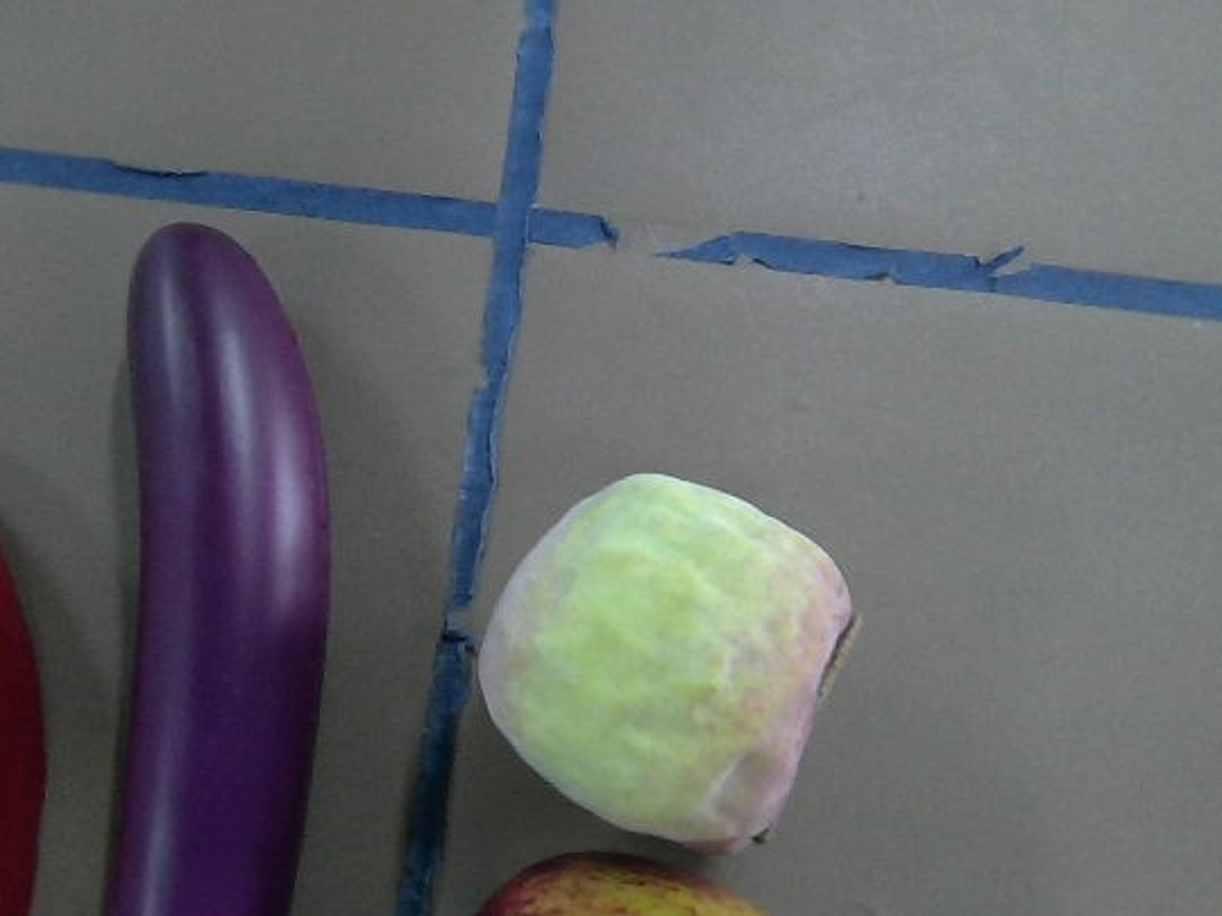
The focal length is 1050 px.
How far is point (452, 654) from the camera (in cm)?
26.3
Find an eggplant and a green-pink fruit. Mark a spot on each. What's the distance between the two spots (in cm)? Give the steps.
Eggplant: at (227, 420), depth ~ 23.9 cm
Green-pink fruit: at (665, 635), depth ~ 18.8 cm
Difference in the image plane ~ 10.5 cm
Depth difference = 23.9 - 18.8 = 5.1 cm
Total distance = sqrt(difference in the image plane**2 + depth difference**2) = sqrt(10.5**2 + 5.1**2) = 11.7 cm
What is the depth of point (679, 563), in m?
0.19
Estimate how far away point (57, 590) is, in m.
0.26
